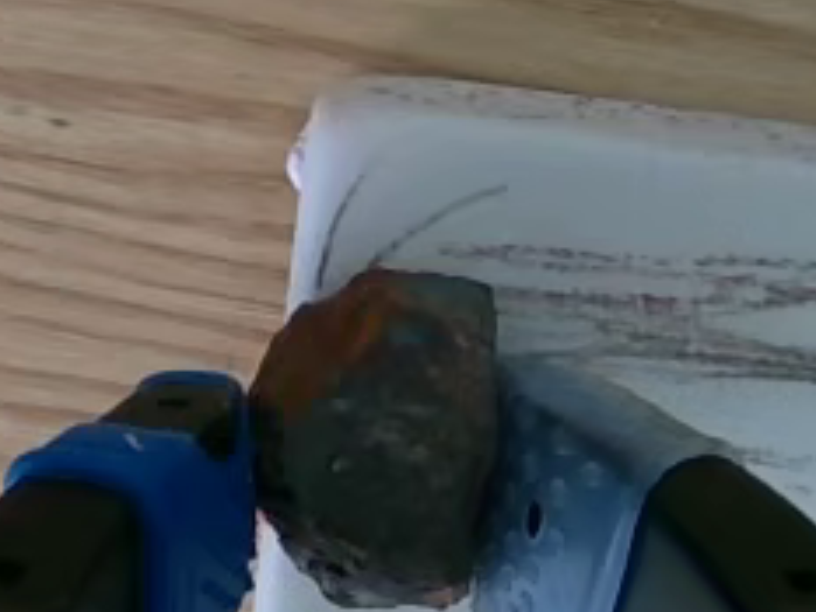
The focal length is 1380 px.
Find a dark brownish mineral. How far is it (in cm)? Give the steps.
Position in the image: (372, 396)
Edge pixels: (257, 438), (495, 438)
Apparent span = 495 − 257 = 238 px
True span ≈ 2.2 cm
Distance from the camera = focal length × true span ÷ apparent span = 1380 × 2.2 ÷ 238 = 12.8 cm
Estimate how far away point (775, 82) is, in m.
0.113
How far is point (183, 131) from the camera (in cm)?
12.3
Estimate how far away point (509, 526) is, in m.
0.128
